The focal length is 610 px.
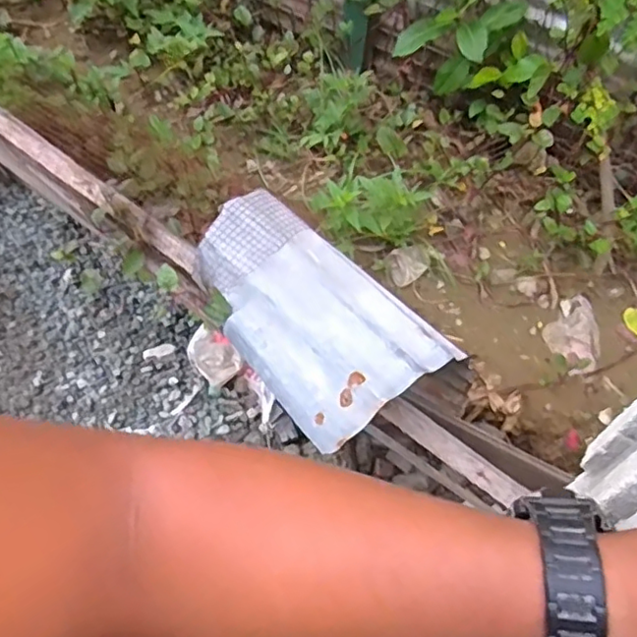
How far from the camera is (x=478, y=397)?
130.7 centimetres

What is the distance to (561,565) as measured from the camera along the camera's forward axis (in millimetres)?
248

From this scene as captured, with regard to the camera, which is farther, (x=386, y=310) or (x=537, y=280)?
(x=537, y=280)

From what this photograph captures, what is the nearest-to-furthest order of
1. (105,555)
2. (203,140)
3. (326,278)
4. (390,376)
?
(105,555) < (390,376) < (326,278) < (203,140)

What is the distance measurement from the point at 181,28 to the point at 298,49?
1.126ft

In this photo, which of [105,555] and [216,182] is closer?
[105,555]

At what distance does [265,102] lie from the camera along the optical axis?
67.15 inches

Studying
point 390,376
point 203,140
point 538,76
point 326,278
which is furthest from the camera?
point 203,140

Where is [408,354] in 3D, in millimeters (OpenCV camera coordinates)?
(137, 55, 930)

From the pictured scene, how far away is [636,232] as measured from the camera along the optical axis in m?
1.386

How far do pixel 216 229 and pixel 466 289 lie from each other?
61.8 centimetres

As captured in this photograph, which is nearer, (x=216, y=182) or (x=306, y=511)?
(x=306, y=511)

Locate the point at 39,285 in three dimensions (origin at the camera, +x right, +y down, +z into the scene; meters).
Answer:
(-0.773, -0.091, 1.690)

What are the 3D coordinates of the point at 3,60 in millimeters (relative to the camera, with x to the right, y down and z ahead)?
(-738, -604, 1427)

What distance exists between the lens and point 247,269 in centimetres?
103.3

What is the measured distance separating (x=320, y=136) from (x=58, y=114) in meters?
0.665

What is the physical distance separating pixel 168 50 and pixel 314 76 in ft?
1.344

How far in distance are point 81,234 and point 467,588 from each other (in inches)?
66.16

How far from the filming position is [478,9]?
141.0cm

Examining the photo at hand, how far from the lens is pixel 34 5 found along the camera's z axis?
6.443 ft

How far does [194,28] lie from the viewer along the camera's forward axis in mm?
1747

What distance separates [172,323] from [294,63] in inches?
31.42

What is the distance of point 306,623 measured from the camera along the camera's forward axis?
0.831 ft
